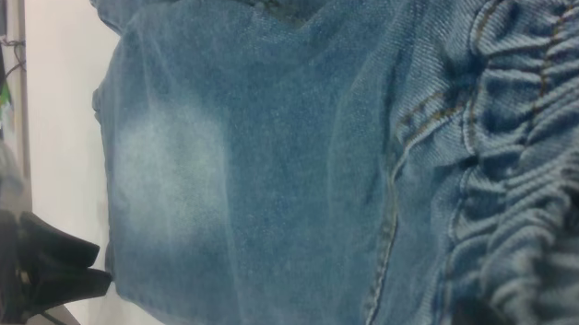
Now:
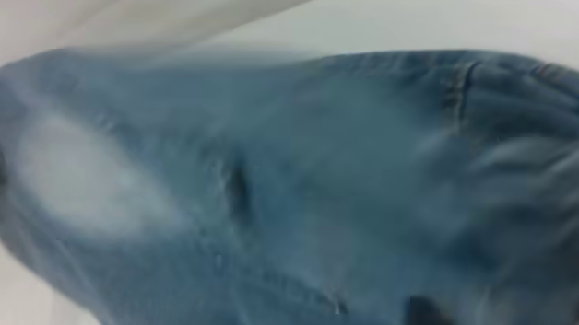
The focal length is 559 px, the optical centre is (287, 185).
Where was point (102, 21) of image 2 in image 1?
out of view
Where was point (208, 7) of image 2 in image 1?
out of view
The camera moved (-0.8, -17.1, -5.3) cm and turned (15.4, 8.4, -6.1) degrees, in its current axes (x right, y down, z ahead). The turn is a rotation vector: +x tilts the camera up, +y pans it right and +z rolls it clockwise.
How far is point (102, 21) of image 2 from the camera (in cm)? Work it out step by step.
Match in image 1: out of view, so can't triangulate
Depth: about 61.4 cm
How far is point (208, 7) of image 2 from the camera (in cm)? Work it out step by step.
Match in image 1: out of view, so can't triangulate
Depth: about 52.9 cm
